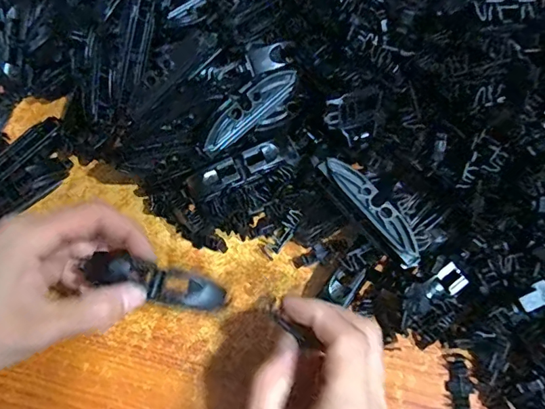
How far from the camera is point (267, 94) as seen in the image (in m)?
0.289

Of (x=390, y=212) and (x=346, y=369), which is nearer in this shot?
(x=346, y=369)

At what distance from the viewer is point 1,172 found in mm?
317

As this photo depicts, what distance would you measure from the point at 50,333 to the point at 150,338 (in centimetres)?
8.4

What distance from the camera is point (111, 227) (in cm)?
22.9

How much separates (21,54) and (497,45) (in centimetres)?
31.1

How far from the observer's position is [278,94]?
11.55 inches

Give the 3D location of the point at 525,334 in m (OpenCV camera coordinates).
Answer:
(0.136, 0.070, 0.262)

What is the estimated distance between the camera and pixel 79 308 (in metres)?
0.210

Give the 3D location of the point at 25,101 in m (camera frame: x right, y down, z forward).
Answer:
(-0.194, -0.081, 0.355)

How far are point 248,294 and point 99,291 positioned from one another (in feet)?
0.333

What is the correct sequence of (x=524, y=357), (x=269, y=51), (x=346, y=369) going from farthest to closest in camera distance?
(x=269, y=51) > (x=524, y=357) > (x=346, y=369)

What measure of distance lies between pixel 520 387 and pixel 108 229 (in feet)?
0.752

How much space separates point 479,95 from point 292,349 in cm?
15.9

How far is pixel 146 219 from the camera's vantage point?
31.6 centimetres

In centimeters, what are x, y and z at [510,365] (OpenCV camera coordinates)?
(12.8, 8.7, 26.2)

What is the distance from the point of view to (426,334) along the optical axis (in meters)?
0.277

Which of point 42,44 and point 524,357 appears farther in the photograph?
point 42,44

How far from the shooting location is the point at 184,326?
284 millimetres

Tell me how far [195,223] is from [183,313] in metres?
0.057

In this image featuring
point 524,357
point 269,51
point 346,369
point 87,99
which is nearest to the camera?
point 346,369

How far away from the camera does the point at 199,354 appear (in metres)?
0.277

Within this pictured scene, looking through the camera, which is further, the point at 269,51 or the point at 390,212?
the point at 269,51
